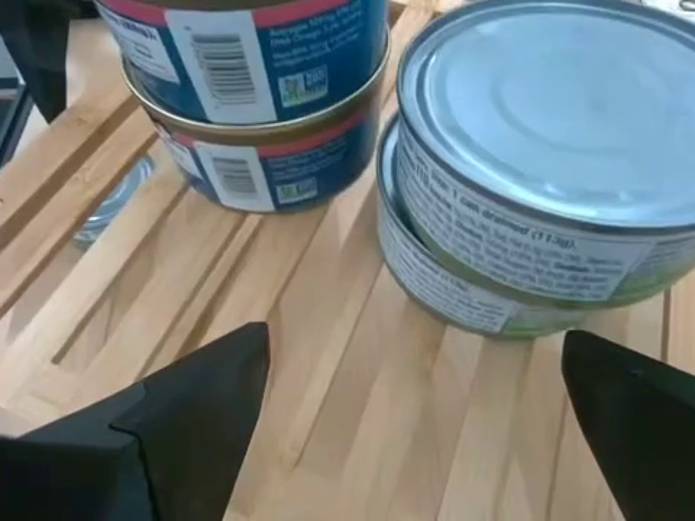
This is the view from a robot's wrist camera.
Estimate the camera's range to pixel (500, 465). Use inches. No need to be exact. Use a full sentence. Measured from the camera, pixel (500, 465) is 5 inches away.
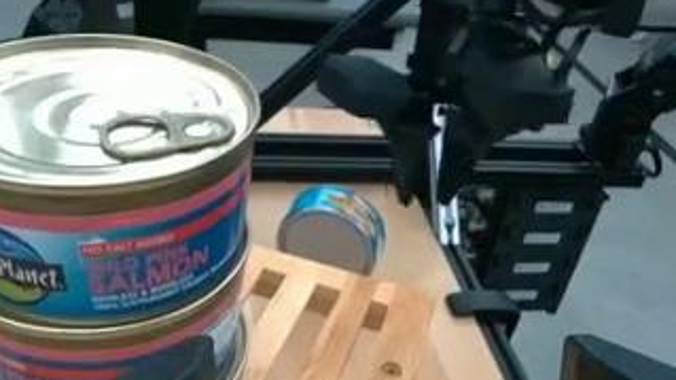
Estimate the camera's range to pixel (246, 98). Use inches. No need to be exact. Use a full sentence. Measured from the camera, pixel (246, 98) is 7 inches away.
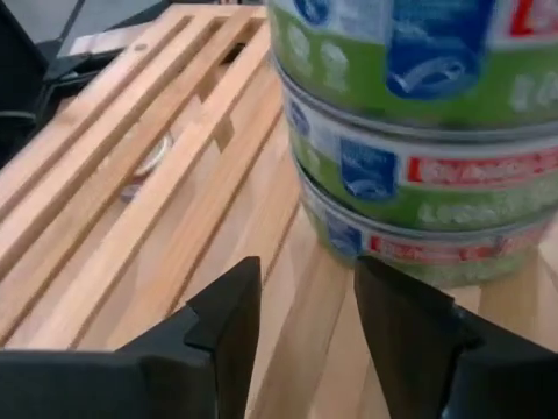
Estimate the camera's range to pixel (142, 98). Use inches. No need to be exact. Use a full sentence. Measured from the camera, pixel (142, 98) is 8 inches away.
